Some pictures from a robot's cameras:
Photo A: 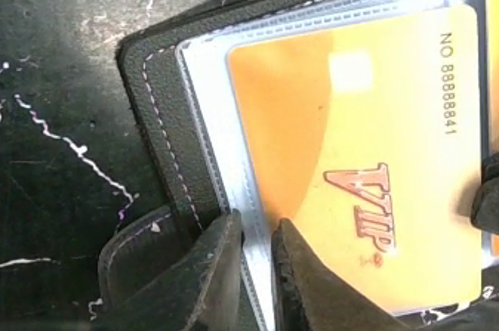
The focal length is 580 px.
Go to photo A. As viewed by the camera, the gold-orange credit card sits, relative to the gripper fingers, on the right.
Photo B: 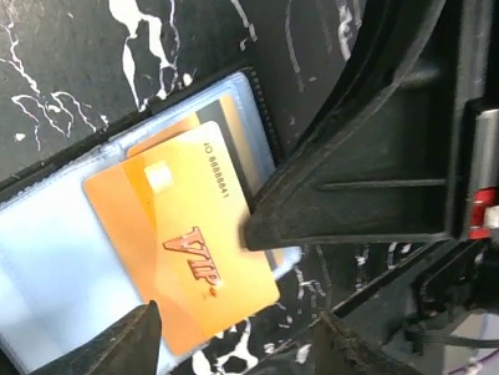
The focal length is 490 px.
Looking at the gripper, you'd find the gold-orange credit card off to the left in this shot.
